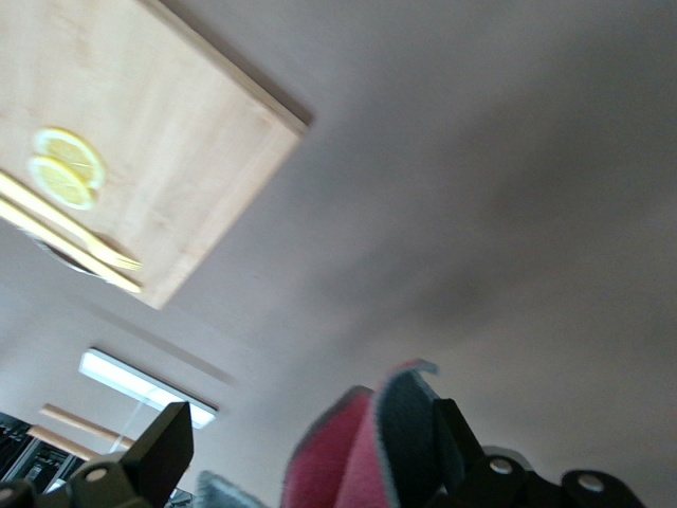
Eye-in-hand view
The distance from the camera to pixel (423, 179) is 11.8 inches.
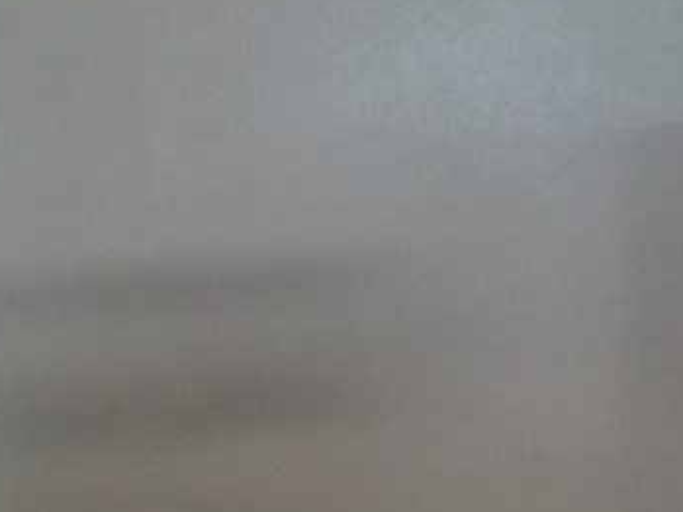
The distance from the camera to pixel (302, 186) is 23.3 inches.
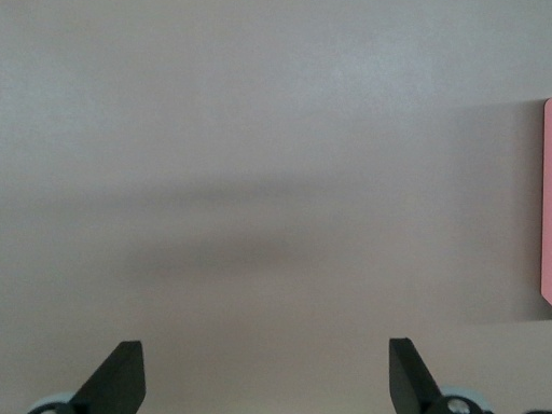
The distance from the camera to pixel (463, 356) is 25.6 inches.
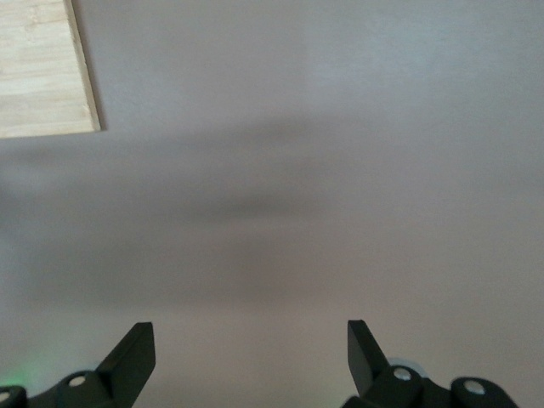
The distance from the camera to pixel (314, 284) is 20.8 inches.
